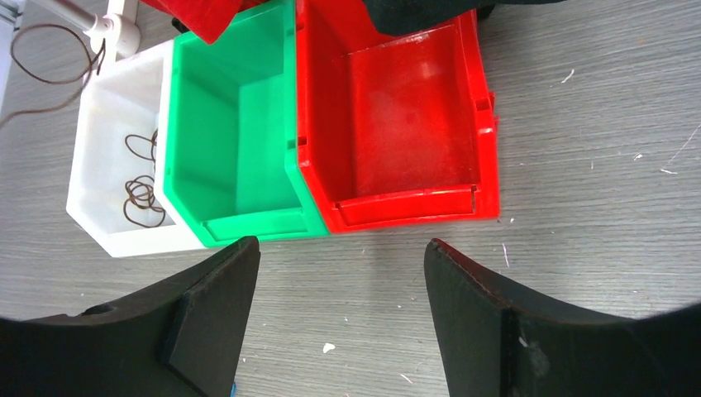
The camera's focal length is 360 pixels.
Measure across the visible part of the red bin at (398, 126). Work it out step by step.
True size ≈ 12.1 cm
Opposite edges: (298, 117), (492, 111)
Apparent size = √((492 − 298)² + (117 − 111)²) = 194 px
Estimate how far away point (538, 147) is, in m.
0.254
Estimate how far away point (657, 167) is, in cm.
22.5
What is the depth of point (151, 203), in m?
0.385
